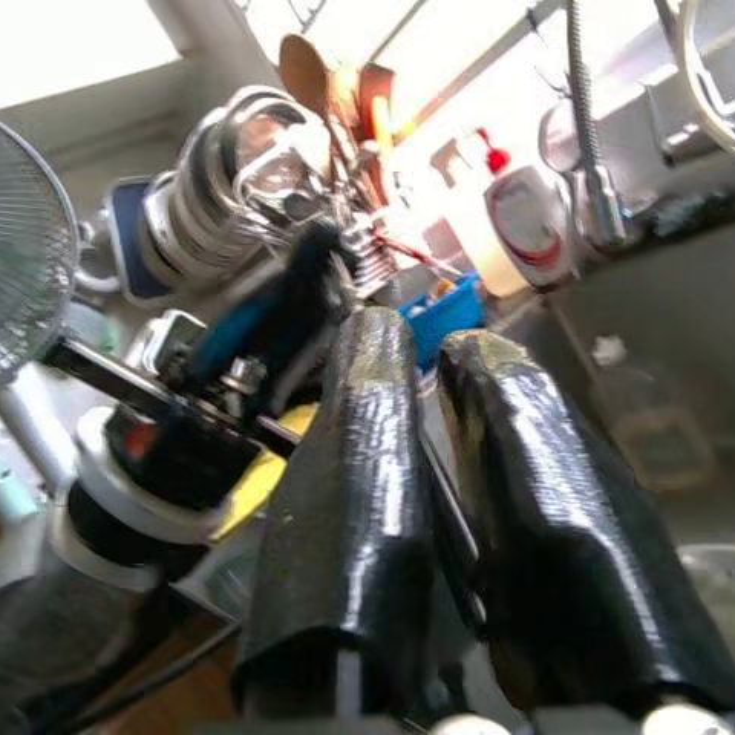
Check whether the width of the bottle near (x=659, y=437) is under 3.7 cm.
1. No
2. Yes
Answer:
1.
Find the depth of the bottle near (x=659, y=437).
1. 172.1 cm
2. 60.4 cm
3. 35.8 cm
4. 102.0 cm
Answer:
2.
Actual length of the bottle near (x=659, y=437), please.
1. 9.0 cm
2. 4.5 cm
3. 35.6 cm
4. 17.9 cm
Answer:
4.
